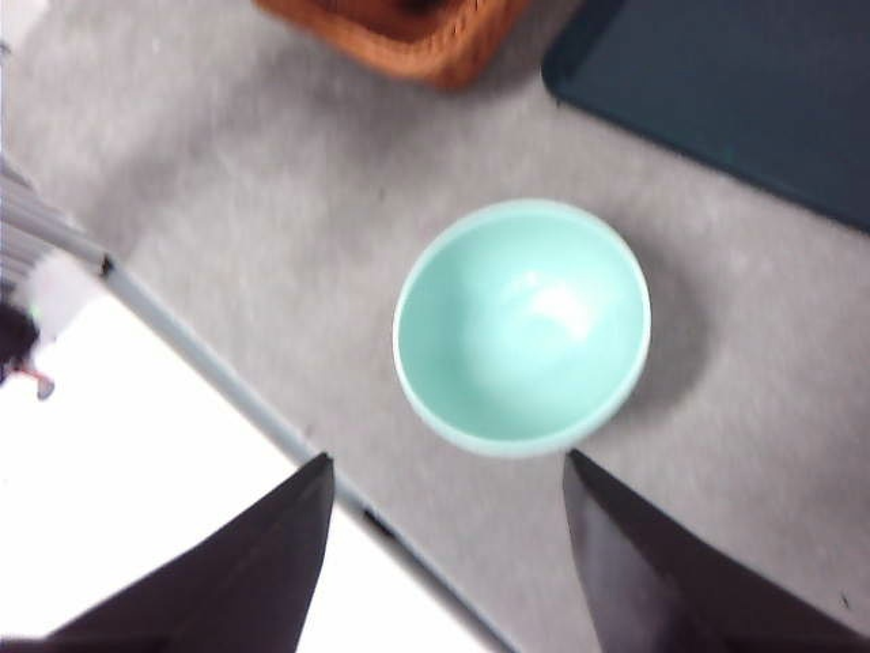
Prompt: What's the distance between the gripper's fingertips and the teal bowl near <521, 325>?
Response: The gap is 8.6 in.

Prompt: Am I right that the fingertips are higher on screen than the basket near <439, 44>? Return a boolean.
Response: False.

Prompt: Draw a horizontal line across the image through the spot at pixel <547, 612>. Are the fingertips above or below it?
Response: In the image, the fingertips are above the spot at pixel <547, 612>.

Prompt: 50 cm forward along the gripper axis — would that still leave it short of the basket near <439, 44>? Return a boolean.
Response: False

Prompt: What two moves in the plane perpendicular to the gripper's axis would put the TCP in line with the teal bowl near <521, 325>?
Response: Move the gripper 1.6 in right and 2.0 in down.

